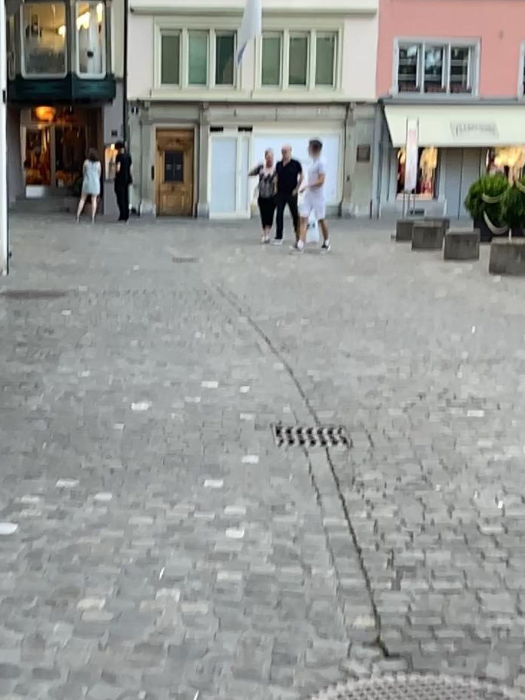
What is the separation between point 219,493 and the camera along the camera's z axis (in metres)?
4.88

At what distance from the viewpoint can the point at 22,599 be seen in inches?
141

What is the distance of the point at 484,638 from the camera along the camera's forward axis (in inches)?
136

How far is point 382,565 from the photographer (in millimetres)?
4098
